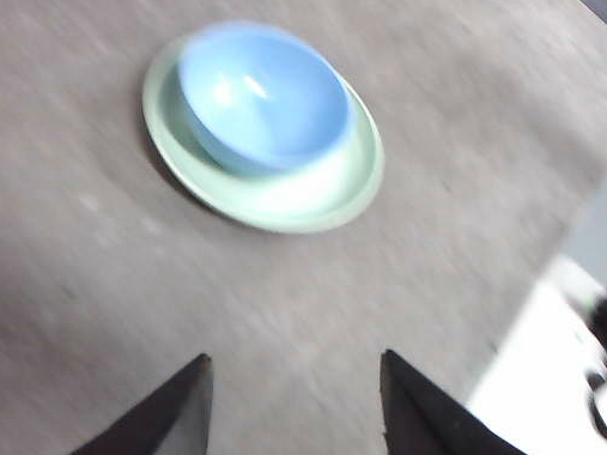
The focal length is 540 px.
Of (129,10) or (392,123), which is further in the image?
(392,123)

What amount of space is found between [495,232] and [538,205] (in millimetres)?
80

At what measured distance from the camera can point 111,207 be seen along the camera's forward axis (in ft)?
1.255

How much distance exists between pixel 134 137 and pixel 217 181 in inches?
2.79

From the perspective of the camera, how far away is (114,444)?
0.083m

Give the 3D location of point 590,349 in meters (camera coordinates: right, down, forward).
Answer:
(0.256, 0.109, 0.488)

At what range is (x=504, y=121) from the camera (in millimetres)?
615

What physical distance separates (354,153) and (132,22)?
225 mm

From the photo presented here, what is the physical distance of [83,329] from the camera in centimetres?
33.4

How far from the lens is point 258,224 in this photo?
0.408 metres

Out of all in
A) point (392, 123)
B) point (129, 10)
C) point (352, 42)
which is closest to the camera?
point (129, 10)

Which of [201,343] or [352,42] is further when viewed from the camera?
[352,42]

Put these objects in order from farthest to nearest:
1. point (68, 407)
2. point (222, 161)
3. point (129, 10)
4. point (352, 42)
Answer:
point (352, 42) → point (129, 10) → point (222, 161) → point (68, 407)

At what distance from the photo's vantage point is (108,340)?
1.103 ft

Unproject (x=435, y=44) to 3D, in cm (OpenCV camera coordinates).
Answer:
(15.2, -21.1, 63.7)

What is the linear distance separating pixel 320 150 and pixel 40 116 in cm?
20.9

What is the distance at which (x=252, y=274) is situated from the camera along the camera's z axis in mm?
400

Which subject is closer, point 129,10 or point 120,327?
point 120,327

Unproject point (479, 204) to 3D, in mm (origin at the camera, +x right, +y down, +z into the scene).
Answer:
(171, -23, 533)

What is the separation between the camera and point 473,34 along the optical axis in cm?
67.8

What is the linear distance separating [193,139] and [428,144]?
24.0 cm

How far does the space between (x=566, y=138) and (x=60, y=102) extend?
1.789ft

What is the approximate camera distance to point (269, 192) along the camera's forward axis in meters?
0.441
